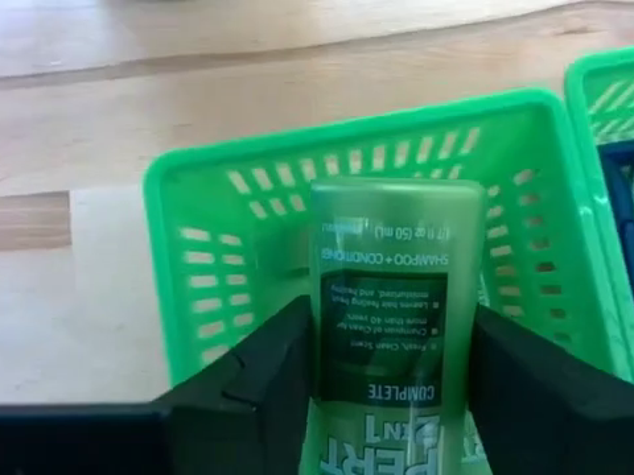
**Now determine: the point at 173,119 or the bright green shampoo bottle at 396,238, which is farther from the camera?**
point at 173,119

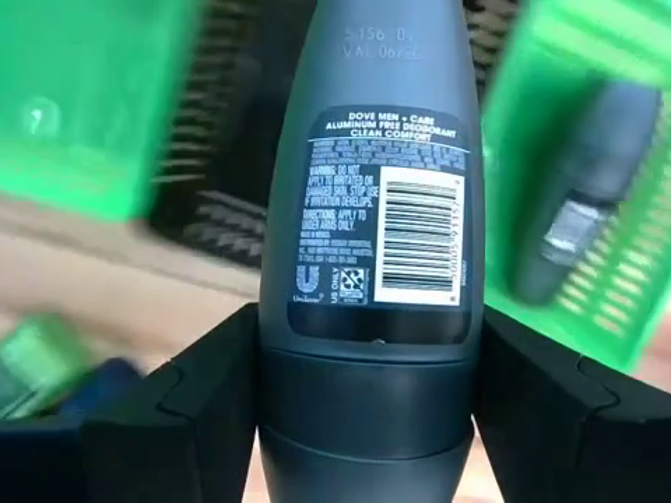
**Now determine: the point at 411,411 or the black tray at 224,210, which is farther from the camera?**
black tray at 224,210

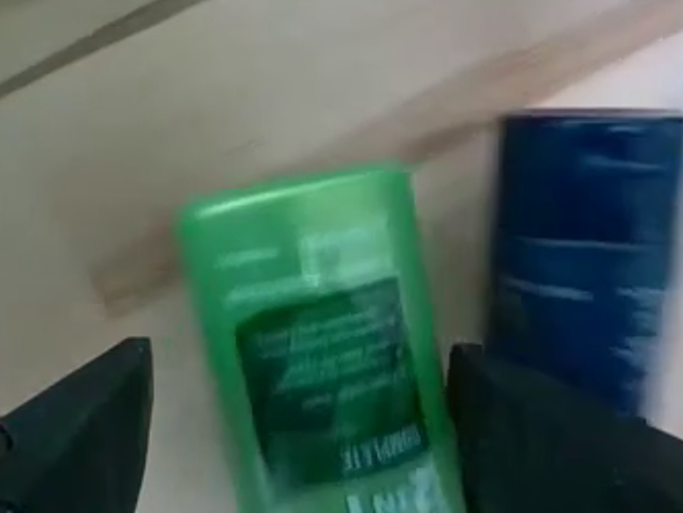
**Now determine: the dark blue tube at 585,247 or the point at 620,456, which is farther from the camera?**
dark blue tube at 585,247

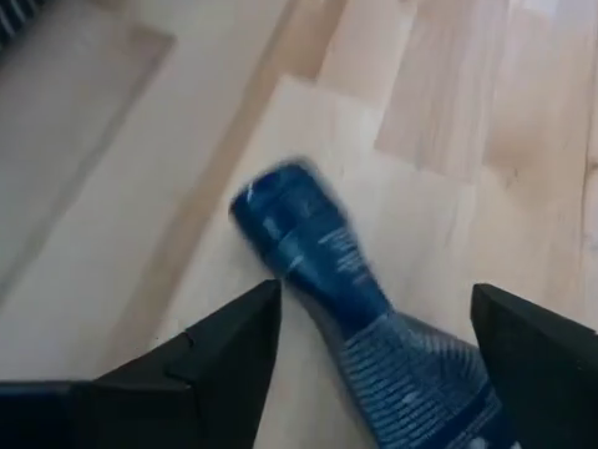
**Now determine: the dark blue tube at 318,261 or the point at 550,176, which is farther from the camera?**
point at 550,176

